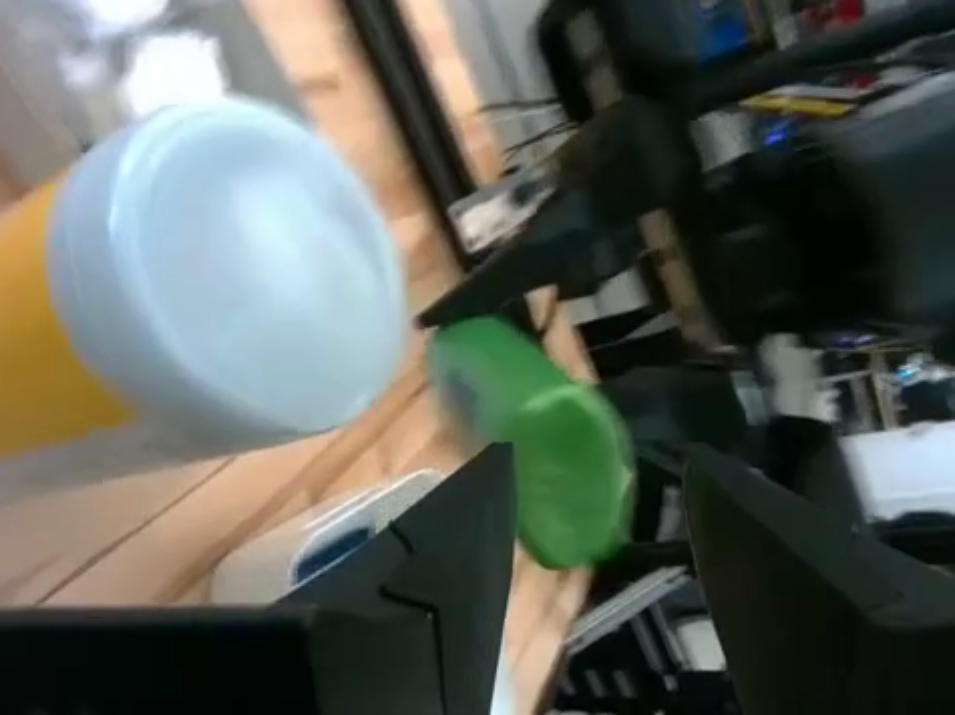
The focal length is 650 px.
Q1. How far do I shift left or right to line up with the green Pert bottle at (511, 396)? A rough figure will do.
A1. left by 17 mm

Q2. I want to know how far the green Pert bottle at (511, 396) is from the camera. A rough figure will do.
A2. roughly 148 mm

